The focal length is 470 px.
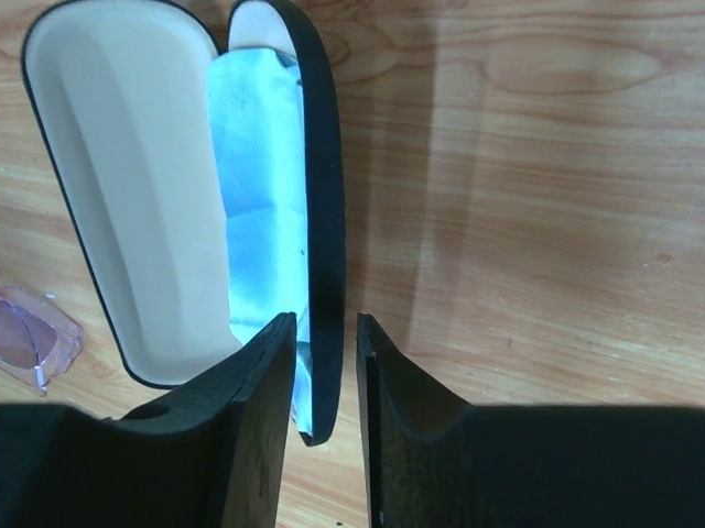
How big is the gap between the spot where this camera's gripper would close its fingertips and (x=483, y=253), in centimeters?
5.9

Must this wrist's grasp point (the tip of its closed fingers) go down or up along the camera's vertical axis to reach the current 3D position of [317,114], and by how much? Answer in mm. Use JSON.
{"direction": "up", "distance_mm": 56}

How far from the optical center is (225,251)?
19.4cm

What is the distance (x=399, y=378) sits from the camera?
90 millimetres

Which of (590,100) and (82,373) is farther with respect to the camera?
(82,373)

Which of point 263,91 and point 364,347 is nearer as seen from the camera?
point 364,347

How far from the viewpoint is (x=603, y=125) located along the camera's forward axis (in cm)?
12.9

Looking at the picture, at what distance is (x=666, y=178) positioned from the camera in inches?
5.08

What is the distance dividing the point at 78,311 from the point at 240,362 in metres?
0.24

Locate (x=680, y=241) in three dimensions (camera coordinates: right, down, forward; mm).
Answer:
(93, -6, 135)

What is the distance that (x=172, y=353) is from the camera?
213mm

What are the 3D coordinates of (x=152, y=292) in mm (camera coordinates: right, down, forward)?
(-85, 12, 198)

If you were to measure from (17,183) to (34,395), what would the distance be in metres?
0.21

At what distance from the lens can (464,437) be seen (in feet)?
0.11

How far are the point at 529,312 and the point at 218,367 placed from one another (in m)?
0.11

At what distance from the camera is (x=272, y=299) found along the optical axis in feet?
0.61

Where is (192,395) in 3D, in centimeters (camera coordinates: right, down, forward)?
(-2.8, 2.3, 8.1)

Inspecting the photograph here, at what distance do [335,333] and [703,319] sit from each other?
111mm

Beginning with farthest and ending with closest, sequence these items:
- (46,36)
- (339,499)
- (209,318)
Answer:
1. (339,499)
2. (209,318)
3. (46,36)

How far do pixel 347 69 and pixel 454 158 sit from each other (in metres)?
0.04

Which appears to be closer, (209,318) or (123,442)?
(123,442)

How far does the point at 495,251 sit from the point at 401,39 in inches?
2.88

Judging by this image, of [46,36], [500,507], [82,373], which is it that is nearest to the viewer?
[500,507]

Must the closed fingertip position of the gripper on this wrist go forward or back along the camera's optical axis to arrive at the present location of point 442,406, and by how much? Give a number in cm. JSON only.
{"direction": "back", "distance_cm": 7.3}

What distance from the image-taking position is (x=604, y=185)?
5.35 inches

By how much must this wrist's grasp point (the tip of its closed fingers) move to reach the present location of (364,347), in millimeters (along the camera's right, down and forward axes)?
(11, 1, -37)

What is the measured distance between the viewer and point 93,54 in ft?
0.47
